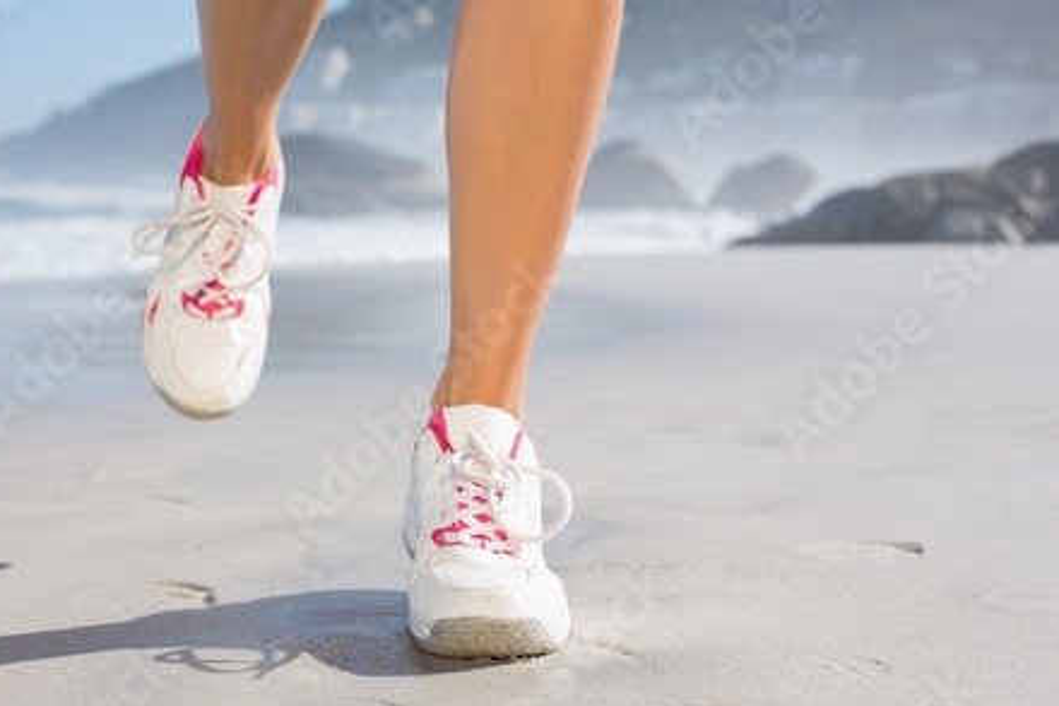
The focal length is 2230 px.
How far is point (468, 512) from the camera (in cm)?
130.3
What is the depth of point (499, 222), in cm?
130.1
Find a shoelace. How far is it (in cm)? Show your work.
Location: (205, 251)
Edge pixels: (135, 232), (268, 261)
Apparent size = √((268 − 135)² + (261 − 232)²) = 136 px
True size ≈ 9.5 cm
Depth = focal length × true size ÷ apparent size = 2230 × 9.5 ÷ 136 = 155.8 cm
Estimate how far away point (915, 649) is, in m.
1.233
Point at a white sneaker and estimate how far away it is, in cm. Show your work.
Location: (210, 290)
Edge pixels: (196, 415), (200, 131)
Apparent size = √((200 − 196)² + (415 − 131)²) = 284 px
True size ≈ 20.0 cm
Depth = focal length × true size ÷ apparent size = 2230 × 20.0 ÷ 284 = 157.0 cm
